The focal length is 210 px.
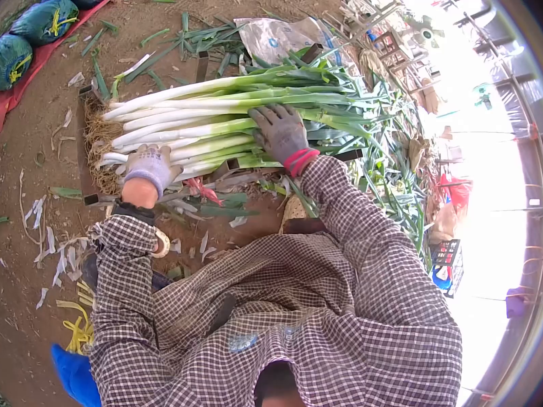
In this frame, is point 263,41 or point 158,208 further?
point 263,41

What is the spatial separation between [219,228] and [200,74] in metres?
0.55

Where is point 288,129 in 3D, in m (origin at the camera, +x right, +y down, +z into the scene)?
(0.037, -0.148, 0.400)

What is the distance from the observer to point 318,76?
0.51 meters

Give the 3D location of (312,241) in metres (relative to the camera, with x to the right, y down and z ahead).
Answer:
(0.117, 0.105, 0.571)

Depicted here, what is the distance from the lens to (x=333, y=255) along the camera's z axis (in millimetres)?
517

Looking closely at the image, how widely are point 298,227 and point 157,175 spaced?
597 millimetres

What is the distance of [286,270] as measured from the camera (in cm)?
58.7

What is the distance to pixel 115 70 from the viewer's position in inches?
22.81

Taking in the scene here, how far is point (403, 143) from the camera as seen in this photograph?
4.484 feet

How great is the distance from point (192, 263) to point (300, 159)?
0.57 metres

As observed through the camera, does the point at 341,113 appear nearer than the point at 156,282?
No

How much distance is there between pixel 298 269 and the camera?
0.57 metres

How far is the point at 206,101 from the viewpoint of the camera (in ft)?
1.35

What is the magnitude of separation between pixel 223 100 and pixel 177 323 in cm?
47.0

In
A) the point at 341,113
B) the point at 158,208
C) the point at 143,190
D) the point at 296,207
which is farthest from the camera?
the point at 296,207

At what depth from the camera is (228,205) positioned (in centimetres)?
78.5

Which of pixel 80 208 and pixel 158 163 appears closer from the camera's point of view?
pixel 158 163

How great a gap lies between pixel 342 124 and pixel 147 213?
0.51m

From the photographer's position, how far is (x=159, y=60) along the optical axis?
2.219ft

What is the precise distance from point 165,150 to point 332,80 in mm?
510

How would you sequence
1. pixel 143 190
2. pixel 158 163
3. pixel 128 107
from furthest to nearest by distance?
pixel 128 107, pixel 158 163, pixel 143 190

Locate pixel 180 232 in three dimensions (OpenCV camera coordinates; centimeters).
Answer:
(-33.4, 11.0, 71.4)
